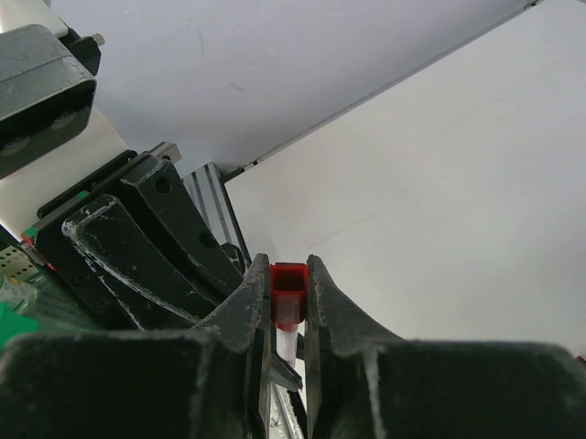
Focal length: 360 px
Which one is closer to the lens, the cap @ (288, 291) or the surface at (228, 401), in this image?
The surface at (228, 401).

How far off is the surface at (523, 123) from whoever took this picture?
About 52.9cm.

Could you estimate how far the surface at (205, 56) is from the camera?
About 57.6cm.

